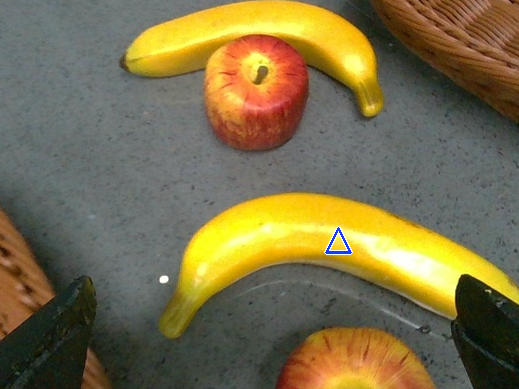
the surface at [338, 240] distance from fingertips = 5.2 inches.
